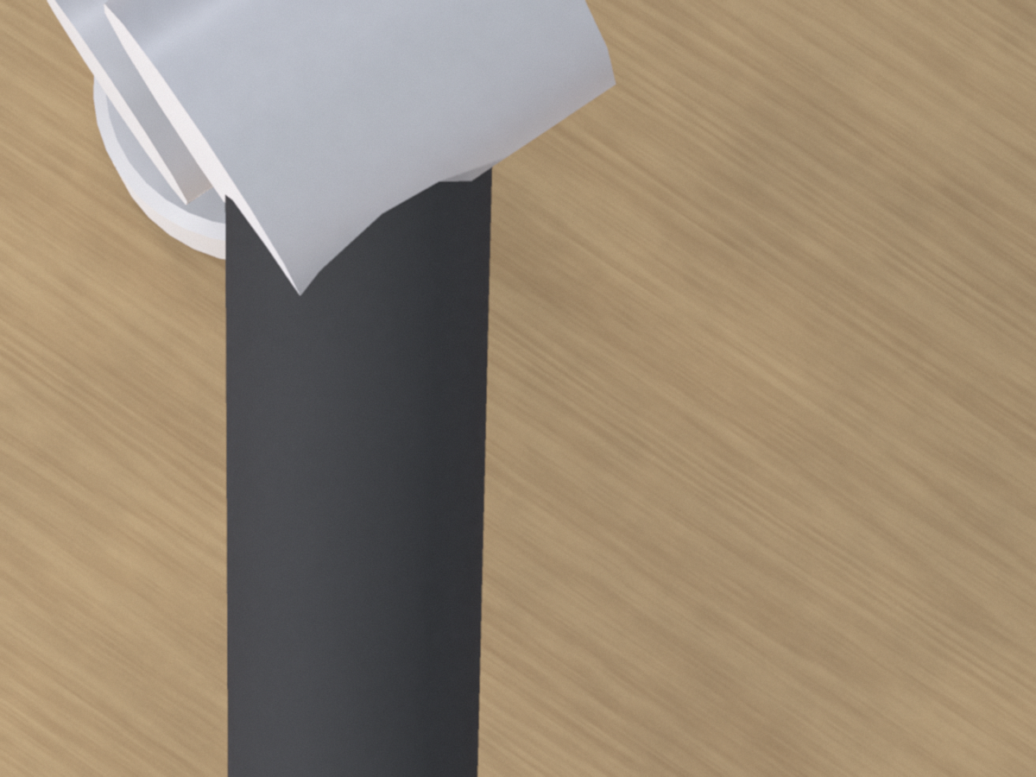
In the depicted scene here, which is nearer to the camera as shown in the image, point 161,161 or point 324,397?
point 324,397

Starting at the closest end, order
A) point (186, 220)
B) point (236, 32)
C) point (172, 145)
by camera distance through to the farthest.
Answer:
point (236, 32)
point (172, 145)
point (186, 220)

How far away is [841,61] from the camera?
3.082ft

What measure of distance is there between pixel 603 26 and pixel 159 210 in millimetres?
148

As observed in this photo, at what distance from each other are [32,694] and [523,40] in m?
0.360

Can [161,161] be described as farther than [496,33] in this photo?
Yes

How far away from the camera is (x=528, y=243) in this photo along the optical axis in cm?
93.0

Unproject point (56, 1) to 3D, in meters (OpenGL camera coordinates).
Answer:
(-0.119, 0.100, -0.807)

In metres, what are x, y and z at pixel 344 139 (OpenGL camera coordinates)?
(-0.034, 0.049, -0.610)

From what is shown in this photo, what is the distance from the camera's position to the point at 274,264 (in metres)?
0.635

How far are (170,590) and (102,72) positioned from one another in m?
0.171

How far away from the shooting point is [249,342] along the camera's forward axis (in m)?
0.646

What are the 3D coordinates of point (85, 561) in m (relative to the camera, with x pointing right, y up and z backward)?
(-0.126, -0.051, -0.914)

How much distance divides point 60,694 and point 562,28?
0.358 m

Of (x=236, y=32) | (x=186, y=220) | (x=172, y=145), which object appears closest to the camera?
(x=236, y=32)

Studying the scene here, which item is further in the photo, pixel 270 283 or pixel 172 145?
pixel 172 145

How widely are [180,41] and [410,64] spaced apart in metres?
0.045

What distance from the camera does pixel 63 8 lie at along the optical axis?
80.5 centimetres

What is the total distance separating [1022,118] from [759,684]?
0.616 ft

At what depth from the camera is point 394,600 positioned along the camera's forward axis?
65.6 centimetres

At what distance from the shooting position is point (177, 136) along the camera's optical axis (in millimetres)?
807

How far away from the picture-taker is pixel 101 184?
0.934 meters

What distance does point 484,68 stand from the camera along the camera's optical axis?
2.021 ft
